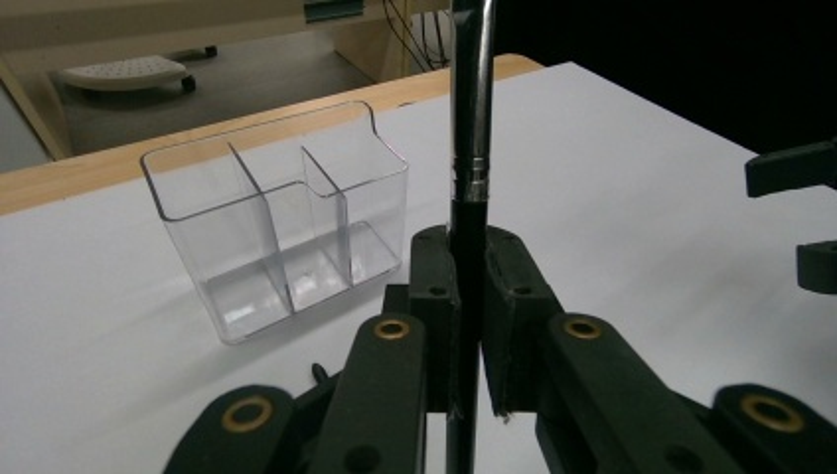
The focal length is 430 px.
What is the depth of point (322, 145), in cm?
27.3
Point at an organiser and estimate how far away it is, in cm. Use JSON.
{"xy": [281, 192], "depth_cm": 20.6}
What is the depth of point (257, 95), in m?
1.725
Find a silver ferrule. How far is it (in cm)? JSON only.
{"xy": [480, 44], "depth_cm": 6.7}
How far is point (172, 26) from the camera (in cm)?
119.7
